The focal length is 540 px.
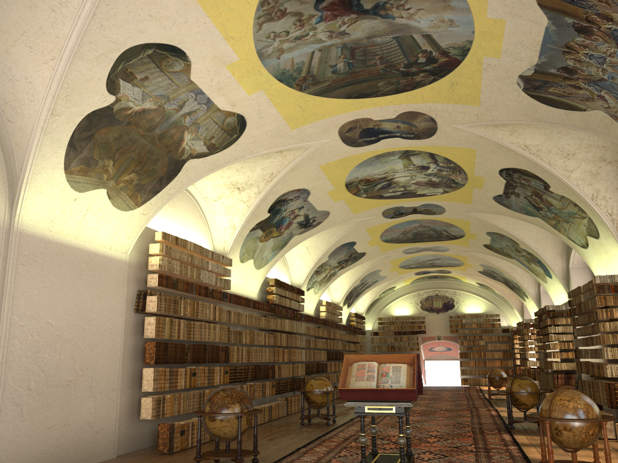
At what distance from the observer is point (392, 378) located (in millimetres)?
8726

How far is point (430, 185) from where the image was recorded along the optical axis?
57.7 feet

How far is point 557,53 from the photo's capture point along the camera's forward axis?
8772 millimetres

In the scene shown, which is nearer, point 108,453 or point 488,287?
point 108,453

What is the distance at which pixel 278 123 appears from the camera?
39.9ft

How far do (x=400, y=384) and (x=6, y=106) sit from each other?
7.66 meters

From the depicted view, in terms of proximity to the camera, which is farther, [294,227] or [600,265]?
[294,227]

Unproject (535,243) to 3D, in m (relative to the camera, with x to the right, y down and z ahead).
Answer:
(8.71, 0.06, 20.63)

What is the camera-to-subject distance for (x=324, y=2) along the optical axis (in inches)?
338

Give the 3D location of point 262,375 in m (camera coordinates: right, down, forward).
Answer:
(-1.53, 4.37, 17.54)

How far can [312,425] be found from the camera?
15772 mm

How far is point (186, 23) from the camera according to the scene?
8.40 metres

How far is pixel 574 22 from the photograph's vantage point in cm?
789

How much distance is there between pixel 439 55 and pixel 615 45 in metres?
2.97

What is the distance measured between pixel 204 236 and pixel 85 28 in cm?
846

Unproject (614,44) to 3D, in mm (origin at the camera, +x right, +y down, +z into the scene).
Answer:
(4494, -2918, 7882)

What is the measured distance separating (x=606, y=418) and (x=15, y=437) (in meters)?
9.14

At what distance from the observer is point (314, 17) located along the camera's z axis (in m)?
8.92

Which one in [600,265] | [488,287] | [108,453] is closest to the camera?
[108,453]

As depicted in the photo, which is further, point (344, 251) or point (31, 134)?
point (344, 251)

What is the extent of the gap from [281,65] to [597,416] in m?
7.99

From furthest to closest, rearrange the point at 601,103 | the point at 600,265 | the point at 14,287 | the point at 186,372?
1. the point at 600,265
2. the point at 186,372
3. the point at 601,103
4. the point at 14,287

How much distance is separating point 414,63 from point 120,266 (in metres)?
7.32
